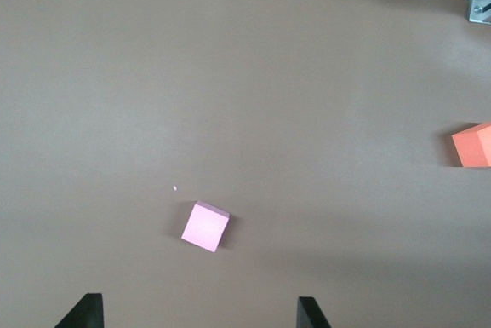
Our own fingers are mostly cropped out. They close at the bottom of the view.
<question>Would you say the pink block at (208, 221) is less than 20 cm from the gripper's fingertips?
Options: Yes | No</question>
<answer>No</answer>
